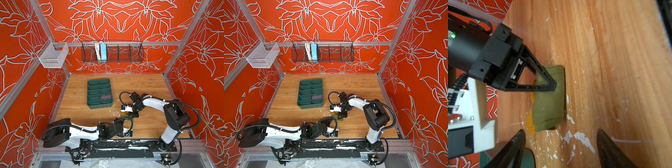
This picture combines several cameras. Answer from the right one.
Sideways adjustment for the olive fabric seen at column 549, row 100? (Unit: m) Probably 0.015 m to the left.
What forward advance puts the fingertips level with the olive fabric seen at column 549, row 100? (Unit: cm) 6.5 cm more.
